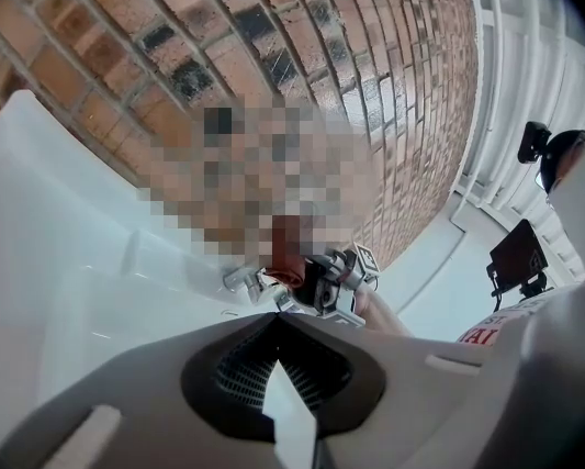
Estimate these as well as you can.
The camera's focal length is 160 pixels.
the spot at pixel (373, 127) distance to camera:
35.3 cm
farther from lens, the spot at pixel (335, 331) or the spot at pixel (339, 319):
The spot at pixel (339, 319)
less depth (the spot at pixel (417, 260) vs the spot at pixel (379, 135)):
The spot at pixel (379, 135)
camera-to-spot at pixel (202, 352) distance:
5.7 cm
